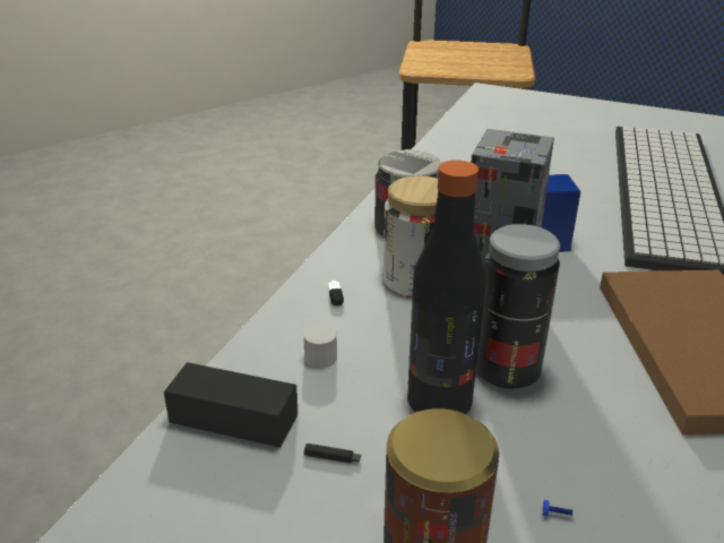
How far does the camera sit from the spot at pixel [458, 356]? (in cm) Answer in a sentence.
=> That's 63.1 centimetres.
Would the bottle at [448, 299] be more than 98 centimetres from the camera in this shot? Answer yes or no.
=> No.
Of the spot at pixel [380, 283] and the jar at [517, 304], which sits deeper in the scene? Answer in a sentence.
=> The spot at pixel [380, 283], it's more distant.
